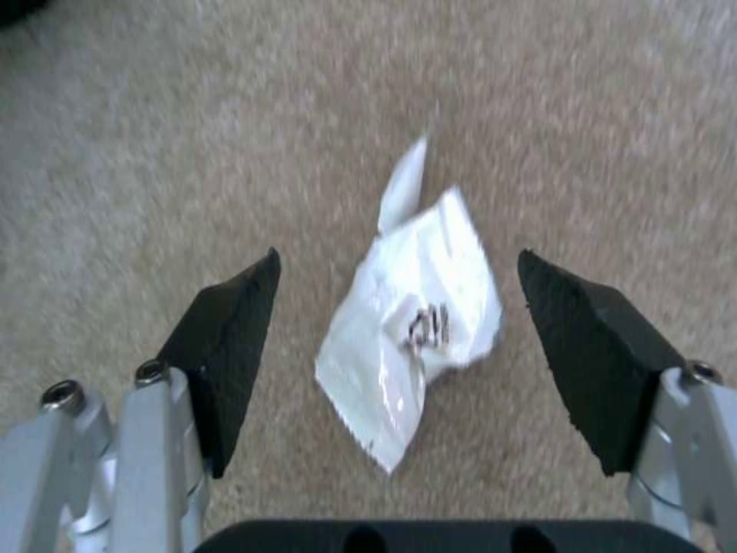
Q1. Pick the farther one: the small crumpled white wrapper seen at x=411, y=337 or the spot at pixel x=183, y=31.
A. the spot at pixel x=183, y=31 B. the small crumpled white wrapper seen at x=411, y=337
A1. A.

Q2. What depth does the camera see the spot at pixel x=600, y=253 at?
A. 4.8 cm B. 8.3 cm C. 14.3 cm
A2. C.

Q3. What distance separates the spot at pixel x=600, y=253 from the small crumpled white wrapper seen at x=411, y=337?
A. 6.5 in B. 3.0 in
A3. B.

